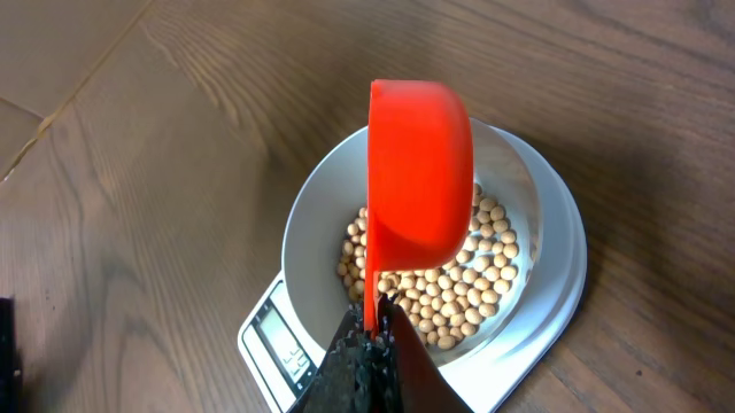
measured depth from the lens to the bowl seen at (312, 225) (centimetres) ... 19.8
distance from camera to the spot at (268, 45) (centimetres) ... 44.0
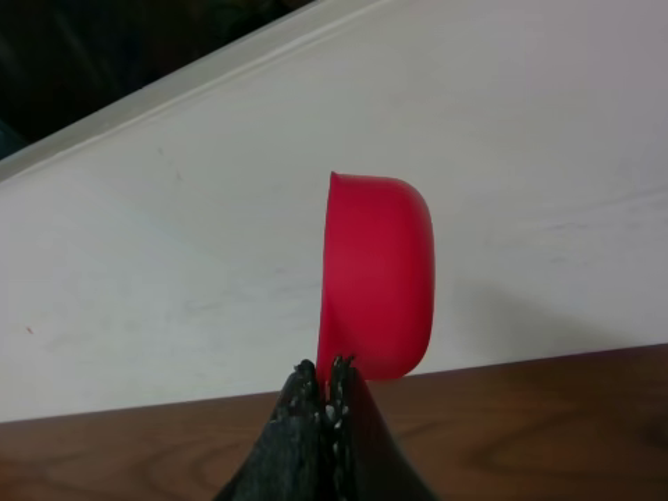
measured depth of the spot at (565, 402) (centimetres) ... 40.7
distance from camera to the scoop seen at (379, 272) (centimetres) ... 10.4
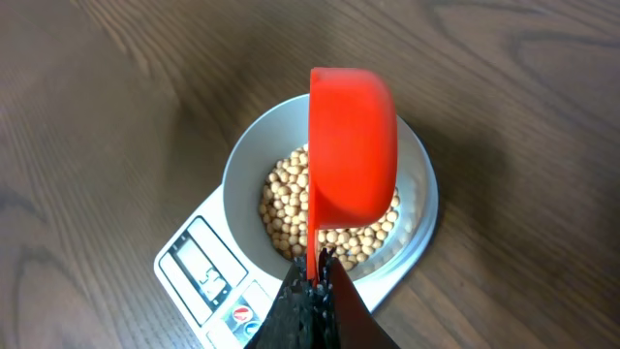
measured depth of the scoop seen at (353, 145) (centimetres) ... 9.3
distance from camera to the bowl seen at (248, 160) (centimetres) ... 20.8
